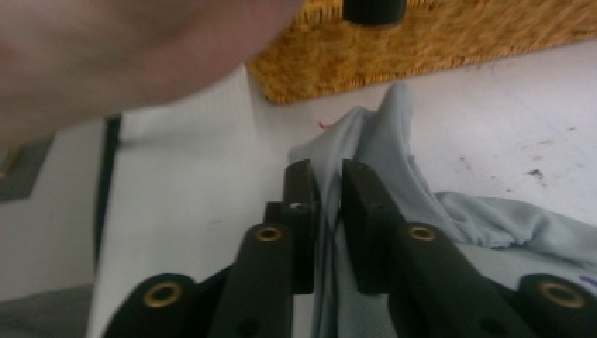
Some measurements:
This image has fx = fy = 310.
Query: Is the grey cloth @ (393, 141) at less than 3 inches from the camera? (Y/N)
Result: N
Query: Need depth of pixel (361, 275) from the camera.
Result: roughly 8.1 centimeters
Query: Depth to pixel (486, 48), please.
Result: roughly 24.7 centimeters
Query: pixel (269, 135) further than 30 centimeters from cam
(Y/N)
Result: N
